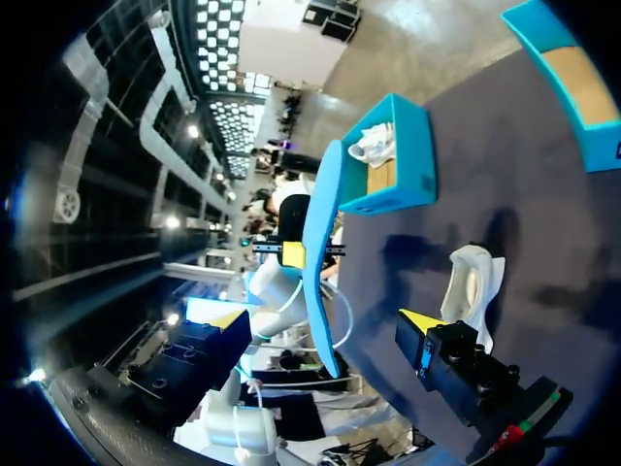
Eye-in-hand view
Question: distance camera pixel 280,226
A) 0.569 meters
B) 1.064 meters
C) 0.304 meters
Answer: C

Question: distance camera pixel 214,194
A) 10.928 meters
B) 6.734 meters
Answer: B

Question: distance camera pixel 417,129
A) 0.460 meters
B) 0.674 meters
Answer: A

Question: distance camera pixel 162,154
A) 4.109 meters
B) 7.119 meters
C) 12.335 meters
D) 2.371 meters
Answer: A

Question: distance camera pixel 400,94
A) 0.955 meters
B) 1.739 meters
Answer: B

